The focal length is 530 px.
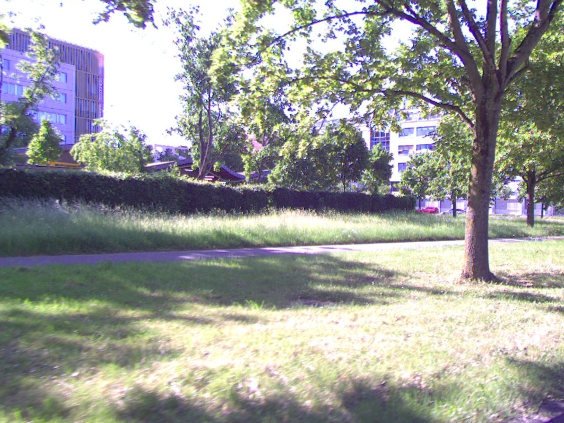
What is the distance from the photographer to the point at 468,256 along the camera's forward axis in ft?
32.2

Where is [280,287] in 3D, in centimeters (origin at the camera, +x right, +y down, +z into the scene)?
(-1, 121, 871)

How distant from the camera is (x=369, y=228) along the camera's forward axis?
19741 millimetres

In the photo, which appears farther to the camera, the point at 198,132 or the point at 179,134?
the point at 179,134

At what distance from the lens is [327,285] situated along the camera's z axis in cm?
896

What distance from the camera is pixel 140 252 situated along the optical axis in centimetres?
1333

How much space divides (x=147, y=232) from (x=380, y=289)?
8.09 meters

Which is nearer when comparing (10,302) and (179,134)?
(10,302)

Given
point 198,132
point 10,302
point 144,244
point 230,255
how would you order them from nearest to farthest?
point 10,302 < point 230,255 < point 144,244 < point 198,132

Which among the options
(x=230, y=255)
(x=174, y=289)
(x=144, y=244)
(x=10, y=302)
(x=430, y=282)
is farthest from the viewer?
(x=144, y=244)

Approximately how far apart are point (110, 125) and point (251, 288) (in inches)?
1035

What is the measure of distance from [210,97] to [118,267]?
86.1ft

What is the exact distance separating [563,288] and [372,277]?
332 cm

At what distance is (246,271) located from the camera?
1034cm

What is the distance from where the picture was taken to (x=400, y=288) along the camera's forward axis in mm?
8617

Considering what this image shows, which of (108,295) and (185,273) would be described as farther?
(185,273)

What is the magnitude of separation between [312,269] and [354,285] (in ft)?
5.88

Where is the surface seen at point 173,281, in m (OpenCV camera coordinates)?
(-1.84, 1.14, 9.09)

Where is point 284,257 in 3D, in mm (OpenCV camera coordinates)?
(79, 1042, 12341)

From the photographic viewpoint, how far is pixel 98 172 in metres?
26.7

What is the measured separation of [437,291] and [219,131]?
27.9 m

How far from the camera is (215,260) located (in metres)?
11.5

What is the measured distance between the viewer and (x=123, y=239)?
14094mm
